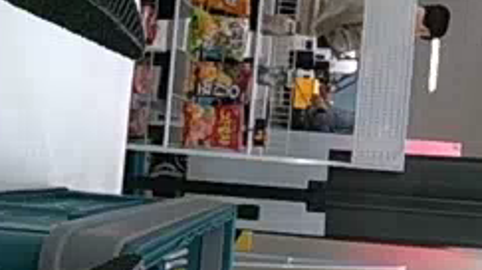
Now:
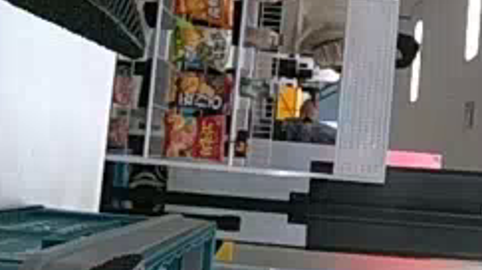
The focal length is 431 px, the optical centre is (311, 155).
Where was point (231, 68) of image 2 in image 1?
[248, 57]
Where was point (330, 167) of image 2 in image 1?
[348, 156]
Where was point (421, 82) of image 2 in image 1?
[440, 71]
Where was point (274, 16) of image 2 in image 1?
[291, 4]
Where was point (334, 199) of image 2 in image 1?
[352, 187]
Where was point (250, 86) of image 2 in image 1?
[268, 74]
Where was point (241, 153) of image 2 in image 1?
[259, 142]
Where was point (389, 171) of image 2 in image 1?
[408, 159]
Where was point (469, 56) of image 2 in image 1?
out of view
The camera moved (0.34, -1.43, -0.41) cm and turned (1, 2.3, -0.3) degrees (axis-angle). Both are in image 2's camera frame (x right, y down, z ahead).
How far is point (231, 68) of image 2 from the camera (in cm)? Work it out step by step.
Match in image 1: (248, 57)
Lens distortion: small
Without the rotation = (248, 57) rotated by (-1, -2.3, 0.3) degrees = (231, 64)
Disparity in y = 64 - 68 = -4 px, too small to triangulate
Depth by eye: about 163.8 cm
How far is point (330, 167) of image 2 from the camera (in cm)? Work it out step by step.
Match in image 1: (348, 156)
Lens distortion: small
Without the rotation = (348, 156) rotated by (-1, -2.3, 0.3) degrees = (331, 164)
Disparity in y = 164 - 167 = -3 px, too small to triangulate
Depth by eye: about 172.2 cm
